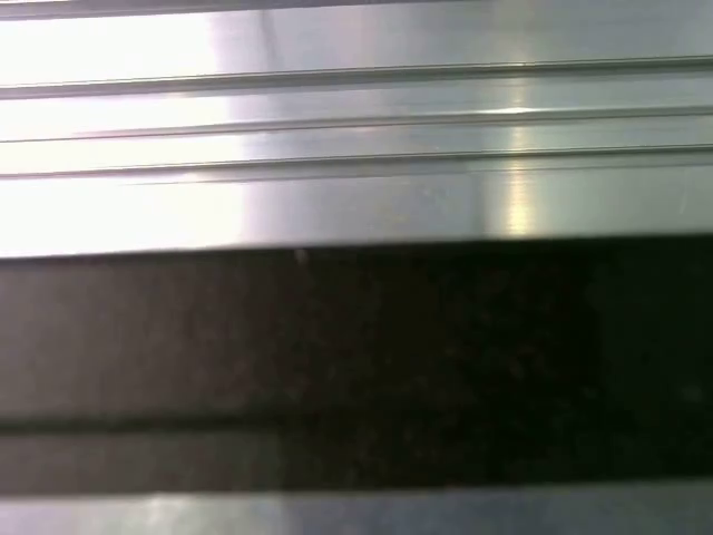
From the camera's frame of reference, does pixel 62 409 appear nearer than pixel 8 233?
Yes

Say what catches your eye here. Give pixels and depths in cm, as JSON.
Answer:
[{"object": "slatted metal table", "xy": [357, 190], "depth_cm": 20.1}]

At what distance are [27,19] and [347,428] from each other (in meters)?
0.229

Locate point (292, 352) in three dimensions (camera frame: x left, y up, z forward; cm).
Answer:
(2.6, -3.3, 17.9)

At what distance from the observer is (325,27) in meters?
0.196

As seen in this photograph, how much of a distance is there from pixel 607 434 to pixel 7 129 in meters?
0.288

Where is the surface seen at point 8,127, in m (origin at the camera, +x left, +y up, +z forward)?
(0.159, 0.066, 0.198)

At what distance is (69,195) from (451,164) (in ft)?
0.577

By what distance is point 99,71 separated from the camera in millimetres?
198

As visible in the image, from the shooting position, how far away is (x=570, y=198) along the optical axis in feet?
0.655

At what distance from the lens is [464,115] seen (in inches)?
7.87

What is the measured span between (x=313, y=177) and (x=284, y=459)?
4.73 inches

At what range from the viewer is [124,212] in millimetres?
200

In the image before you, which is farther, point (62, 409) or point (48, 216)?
point (48, 216)

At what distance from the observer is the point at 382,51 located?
196mm

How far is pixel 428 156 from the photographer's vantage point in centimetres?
20.2

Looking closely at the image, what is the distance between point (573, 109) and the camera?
0.198 m
